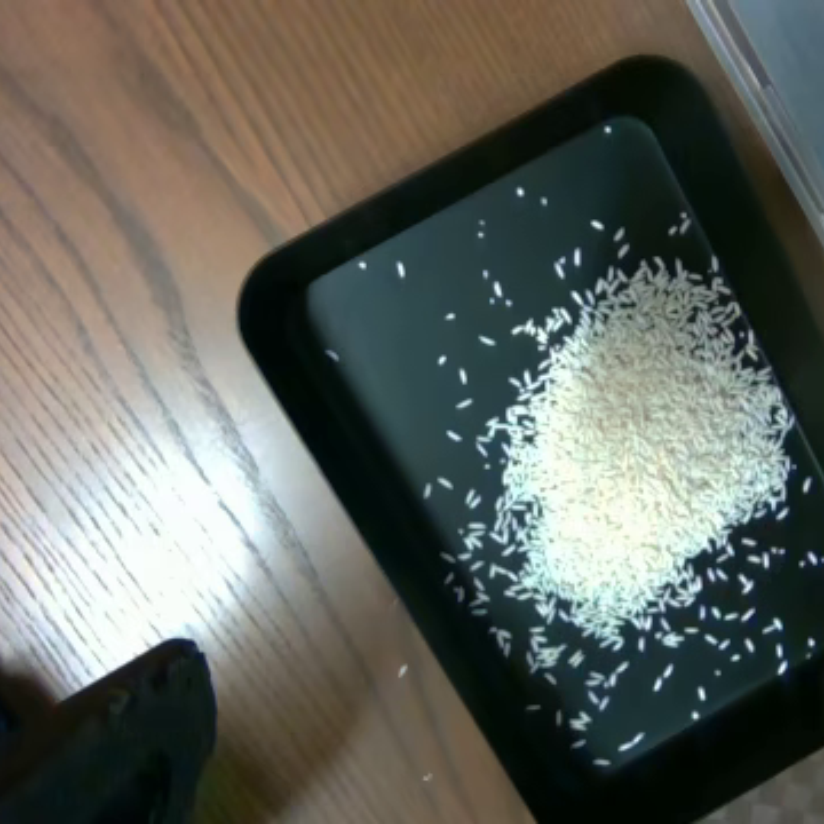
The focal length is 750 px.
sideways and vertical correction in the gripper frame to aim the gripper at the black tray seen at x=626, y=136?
right 45 millimeters, then up 41 millimeters
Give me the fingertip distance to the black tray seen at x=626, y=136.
255 millimeters
